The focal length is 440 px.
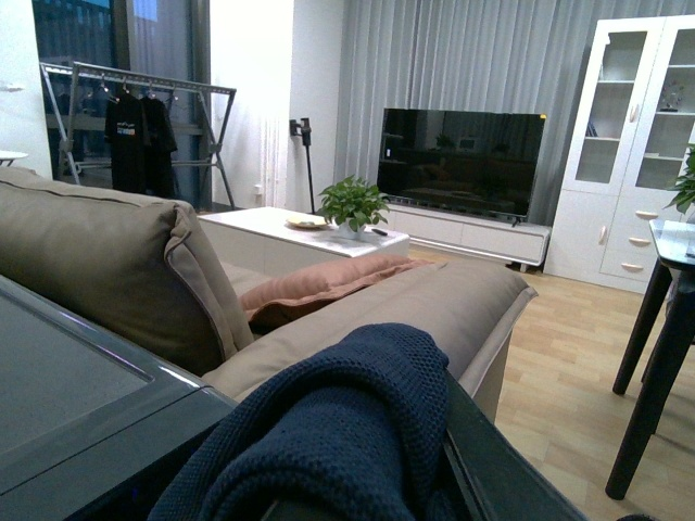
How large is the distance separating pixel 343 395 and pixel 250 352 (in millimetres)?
559

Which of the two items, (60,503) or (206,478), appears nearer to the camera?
(206,478)

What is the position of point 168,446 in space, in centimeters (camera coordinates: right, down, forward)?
(-9.0, 9.1, 21.8)

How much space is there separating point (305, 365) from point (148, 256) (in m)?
0.56

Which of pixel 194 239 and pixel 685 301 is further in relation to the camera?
pixel 685 301

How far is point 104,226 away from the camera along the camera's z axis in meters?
0.60

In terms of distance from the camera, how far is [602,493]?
5.160 feet

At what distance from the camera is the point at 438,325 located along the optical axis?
731 millimetres

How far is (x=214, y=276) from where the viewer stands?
25.38 inches

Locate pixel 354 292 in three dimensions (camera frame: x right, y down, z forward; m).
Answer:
(0.017, 0.060, 0.994)

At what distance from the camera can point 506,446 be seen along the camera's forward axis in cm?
6.4

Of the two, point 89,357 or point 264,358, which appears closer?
point 89,357

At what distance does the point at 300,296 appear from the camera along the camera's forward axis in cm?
104.3

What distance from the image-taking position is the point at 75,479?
192 mm

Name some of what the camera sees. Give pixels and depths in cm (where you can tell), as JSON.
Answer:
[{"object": "navy knit clothes", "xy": [325, 423]}, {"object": "sofa", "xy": [97, 262], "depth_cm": 59.5}]

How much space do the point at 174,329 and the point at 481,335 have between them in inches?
21.18

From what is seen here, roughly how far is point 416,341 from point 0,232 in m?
0.84

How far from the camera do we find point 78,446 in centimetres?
21.1
